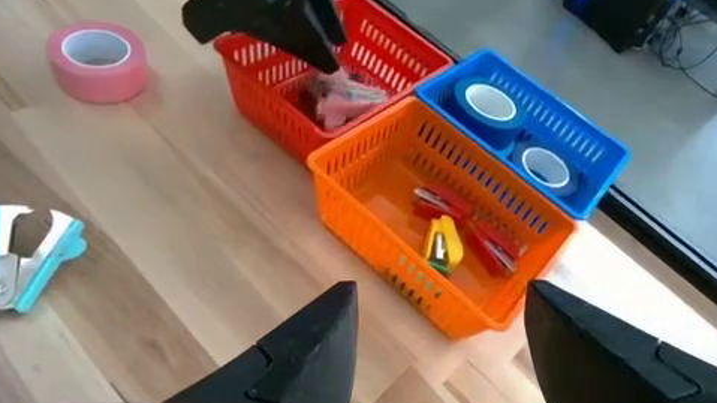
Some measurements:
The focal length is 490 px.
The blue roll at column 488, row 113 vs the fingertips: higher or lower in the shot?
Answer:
The blue roll at column 488, row 113 is higher in the shot.
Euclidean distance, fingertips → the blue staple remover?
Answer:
The separation between the fingertips and the blue staple remover measures 24.9 centimetres.
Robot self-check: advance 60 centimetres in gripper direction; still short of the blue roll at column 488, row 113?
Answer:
no
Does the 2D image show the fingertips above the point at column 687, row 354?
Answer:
Yes.
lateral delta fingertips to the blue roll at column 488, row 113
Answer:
The left/right displacement of the blue roll at column 488, row 113 relative to the tool tip is 5.5 centimetres right.
